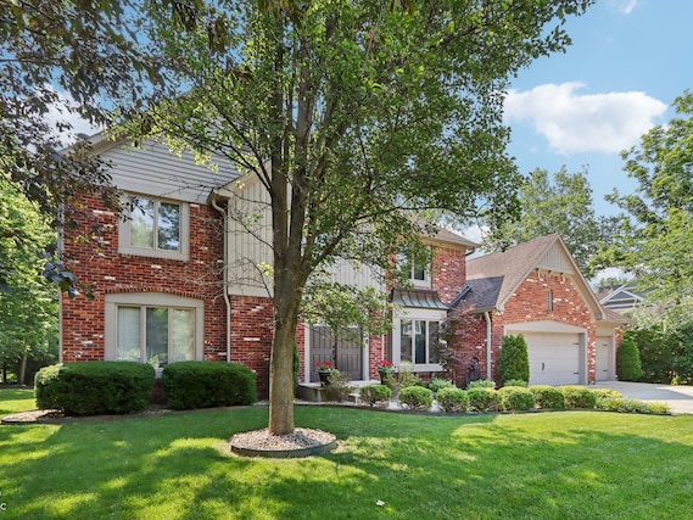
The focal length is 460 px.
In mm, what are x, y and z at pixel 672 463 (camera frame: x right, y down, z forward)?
(4590, 2862, 6603)

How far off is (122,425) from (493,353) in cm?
1271

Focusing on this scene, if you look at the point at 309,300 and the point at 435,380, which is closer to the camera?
the point at 309,300

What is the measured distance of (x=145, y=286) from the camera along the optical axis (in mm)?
11273

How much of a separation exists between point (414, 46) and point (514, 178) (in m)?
2.25

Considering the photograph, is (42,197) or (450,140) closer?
(42,197)

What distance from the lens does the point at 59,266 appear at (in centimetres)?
305

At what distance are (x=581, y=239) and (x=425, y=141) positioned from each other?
31040mm

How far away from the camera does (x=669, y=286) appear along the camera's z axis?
19054 millimetres

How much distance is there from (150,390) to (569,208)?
102 feet

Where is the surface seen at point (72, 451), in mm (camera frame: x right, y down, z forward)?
(-3891, 2715, 6537)

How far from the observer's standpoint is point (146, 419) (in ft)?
29.8

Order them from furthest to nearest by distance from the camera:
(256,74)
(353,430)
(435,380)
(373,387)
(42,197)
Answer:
1. (435,380)
2. (373,387)
3. (353,430)
4. (256,74)
5. (42,197)

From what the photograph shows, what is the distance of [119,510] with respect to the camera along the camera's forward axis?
14.8 ft

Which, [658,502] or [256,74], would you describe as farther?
[256,74]

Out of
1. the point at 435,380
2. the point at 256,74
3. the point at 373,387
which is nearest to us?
the point at 256,74

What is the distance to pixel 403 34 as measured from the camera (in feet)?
17.6

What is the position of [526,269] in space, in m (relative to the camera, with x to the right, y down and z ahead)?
(6.90, 0.37, 17.90)

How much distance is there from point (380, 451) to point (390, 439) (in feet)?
2.59

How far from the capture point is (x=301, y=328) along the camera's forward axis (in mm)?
13568

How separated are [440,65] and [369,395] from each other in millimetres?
7773

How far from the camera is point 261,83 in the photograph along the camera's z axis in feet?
20.6

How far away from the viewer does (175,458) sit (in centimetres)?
616
